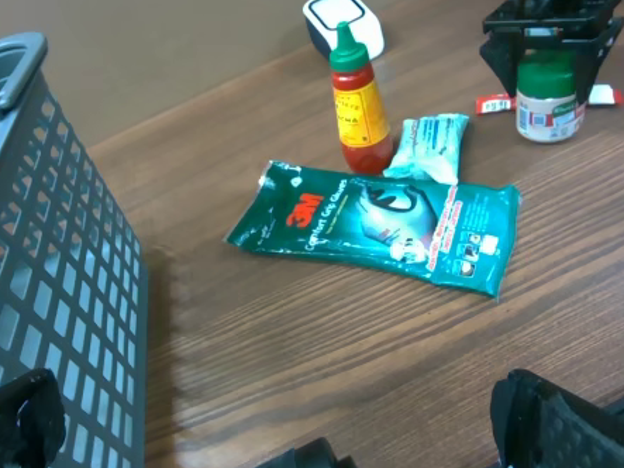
Find out if the surface at (510, 114) is farther than 30 centimetres from the camera
=> Yes.
which one is more distant the surface at (378, 308) or the surface at (469, 150)
=> The surface at (469, 150).
How far is the surface at (151, 284) from the surface at (469, 150), in centimeters? Round it. Don't use digits.
=> Forty-one centimetres.
how far past the surface at (299, 365) is the surface at (151, 284), depth-wise
Report lengths in centimeters. Round it. Don't use digits.
=> Twelve centimetres.
30 centimetres — is the surface at (172, 52) closer than that to the camera?
=> No.
Range to the surface at (573, 17), in centimeters? Round it. Don't use digits.
=> Forty-two centimetres.
